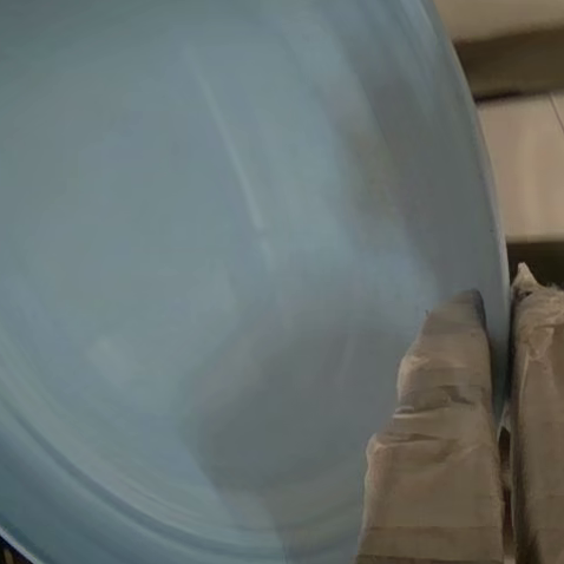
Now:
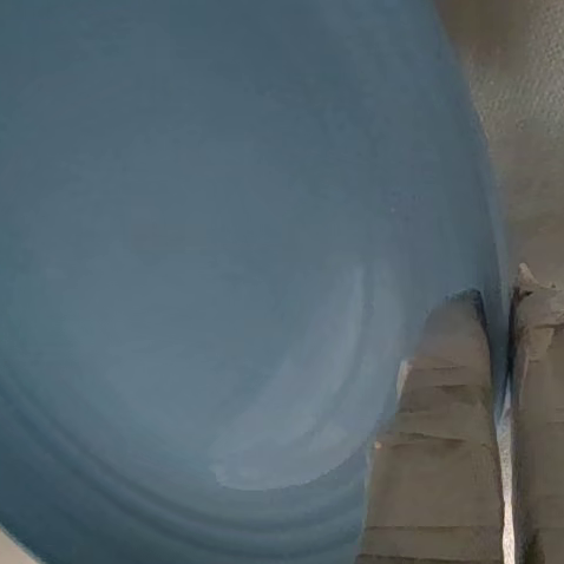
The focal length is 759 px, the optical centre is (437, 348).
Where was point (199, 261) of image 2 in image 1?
out of view
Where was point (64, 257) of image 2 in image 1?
out of view
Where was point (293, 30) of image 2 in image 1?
out of view
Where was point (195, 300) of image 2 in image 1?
out of view
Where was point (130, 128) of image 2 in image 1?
out of view
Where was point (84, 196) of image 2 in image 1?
out of view
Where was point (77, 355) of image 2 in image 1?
out of view
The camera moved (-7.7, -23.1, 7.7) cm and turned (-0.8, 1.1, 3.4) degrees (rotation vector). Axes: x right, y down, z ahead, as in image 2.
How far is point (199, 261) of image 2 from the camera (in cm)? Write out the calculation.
Same point in image 1: out of view, so can't triangulate
Estimated depth ≈ 18.8 cm
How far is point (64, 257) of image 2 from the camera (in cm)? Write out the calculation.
Same point in image 1: out of view, so can't triangulate
Estimated depth ≈ 20.2 cm
